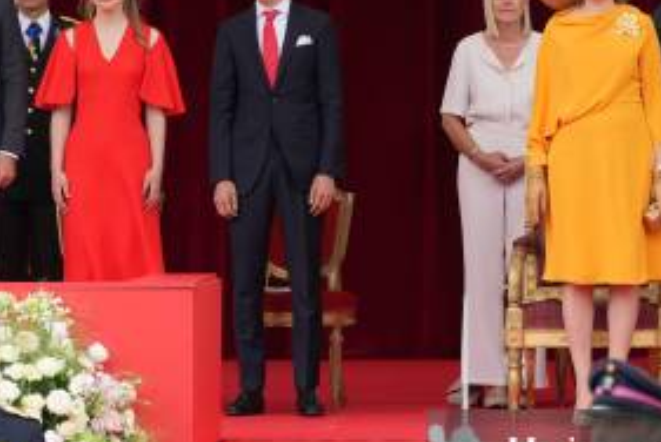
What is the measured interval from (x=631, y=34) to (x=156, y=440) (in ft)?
7.53

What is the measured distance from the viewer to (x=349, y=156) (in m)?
25.9

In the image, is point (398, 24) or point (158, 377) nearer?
point (158, 377)

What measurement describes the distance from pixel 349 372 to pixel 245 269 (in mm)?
5112

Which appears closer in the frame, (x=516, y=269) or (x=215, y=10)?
(x=516, y=269)

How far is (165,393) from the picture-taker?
55.1 feet

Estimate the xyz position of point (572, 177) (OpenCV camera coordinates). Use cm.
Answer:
(81, -14, 1803)

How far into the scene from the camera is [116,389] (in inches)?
637

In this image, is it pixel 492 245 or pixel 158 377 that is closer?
pixel 158 377

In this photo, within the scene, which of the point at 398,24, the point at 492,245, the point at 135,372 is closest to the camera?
the point at 135,372

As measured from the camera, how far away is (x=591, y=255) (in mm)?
18022

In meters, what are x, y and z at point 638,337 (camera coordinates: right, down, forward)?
(1.09, 0.41, 19.07)

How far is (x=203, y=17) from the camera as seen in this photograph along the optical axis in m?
25.9

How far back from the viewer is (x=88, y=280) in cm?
1848

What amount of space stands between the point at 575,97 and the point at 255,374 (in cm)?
199

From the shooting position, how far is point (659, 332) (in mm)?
19004

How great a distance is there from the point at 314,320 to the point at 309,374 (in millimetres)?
239

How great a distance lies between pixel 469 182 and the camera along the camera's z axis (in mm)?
20182

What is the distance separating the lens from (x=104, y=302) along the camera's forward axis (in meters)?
16.8

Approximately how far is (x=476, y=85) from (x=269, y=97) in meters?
1.47

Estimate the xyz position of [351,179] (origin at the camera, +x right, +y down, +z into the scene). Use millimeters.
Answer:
(101, -197, 25837)

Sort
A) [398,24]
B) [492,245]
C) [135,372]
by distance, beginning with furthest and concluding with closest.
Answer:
[398,24] > [492,245] > [135,372]

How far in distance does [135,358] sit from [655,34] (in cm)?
226
